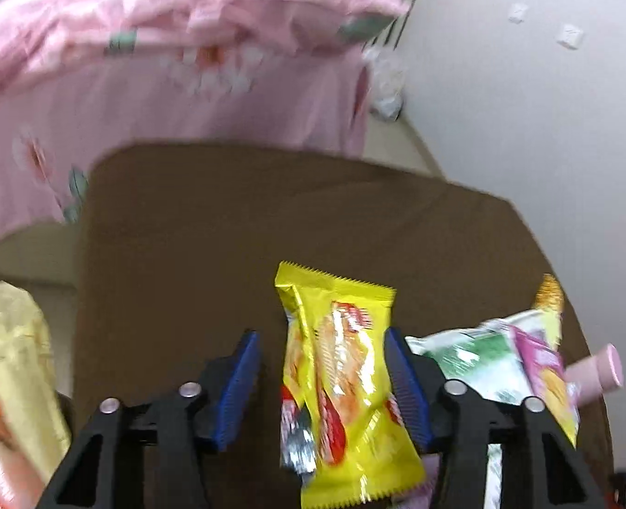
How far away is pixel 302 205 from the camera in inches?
8.20

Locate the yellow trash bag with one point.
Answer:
(9,364)

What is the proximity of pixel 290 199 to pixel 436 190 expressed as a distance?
0.183 meters

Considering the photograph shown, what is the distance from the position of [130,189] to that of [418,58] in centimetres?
180.4

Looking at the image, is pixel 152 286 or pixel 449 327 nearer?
pixel 152 286

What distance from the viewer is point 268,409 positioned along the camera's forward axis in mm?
118

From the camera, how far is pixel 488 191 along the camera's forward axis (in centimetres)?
93.8

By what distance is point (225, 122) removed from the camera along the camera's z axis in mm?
289

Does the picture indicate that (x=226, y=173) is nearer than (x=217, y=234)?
No

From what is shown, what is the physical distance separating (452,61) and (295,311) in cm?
153.7

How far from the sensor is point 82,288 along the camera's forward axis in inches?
4.68

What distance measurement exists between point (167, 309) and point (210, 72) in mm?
247

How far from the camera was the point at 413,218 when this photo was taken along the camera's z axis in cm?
24.7

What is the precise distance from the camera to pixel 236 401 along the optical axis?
0.260 ft

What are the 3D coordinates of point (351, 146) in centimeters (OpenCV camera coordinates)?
(5.4, -15.3, 37.9)

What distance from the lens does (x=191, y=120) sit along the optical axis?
280mm

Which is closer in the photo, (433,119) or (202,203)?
(202,203)

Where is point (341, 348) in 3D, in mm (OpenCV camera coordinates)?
(14, 45, 132)

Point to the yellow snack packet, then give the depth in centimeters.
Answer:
(346, 387), 11.9 centimeters
